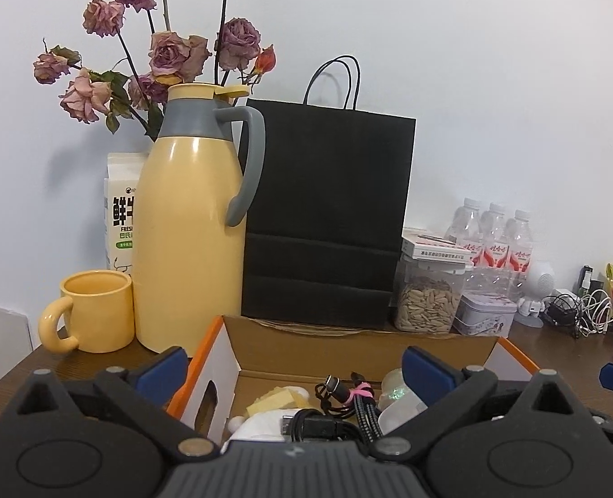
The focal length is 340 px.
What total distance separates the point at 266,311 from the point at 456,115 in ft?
1.63

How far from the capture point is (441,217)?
60.1 cm

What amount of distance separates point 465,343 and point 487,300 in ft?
0.69

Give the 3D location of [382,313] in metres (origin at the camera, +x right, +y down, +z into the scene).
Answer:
(0.115, 0.096, 0.489)

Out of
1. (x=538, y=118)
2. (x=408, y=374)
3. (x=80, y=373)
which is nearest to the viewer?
(x=408, y=374)

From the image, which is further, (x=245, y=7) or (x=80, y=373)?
(x=245, y=7)

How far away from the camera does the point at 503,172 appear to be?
582 millimetres

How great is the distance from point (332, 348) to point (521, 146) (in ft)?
1.88

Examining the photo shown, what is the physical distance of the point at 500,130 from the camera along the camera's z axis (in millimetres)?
565

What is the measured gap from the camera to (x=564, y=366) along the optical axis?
0.42m

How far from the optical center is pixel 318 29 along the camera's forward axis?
530 millimetres

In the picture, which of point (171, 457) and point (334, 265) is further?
point (334, 265)

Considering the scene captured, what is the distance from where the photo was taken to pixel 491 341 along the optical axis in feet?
1.12

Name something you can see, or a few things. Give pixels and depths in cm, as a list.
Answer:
- yellow sponge (273, 402): 19.7 cm
- milk carton (122, 208): 40.2 cm
- open cardboard box (343, 348): 33.6 cm
- yellow mug (95, 312): 31.8 cm
- yellow thermos jug (189, 235): 33.3 cm
- black paper bag (325, 217): 47.6 cm

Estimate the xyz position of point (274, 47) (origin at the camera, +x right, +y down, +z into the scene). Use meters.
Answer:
(-0.056, -0.373, 0.539)

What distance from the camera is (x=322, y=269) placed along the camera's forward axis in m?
0.49

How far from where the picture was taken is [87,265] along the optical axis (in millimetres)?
590

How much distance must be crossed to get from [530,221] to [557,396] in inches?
26.60
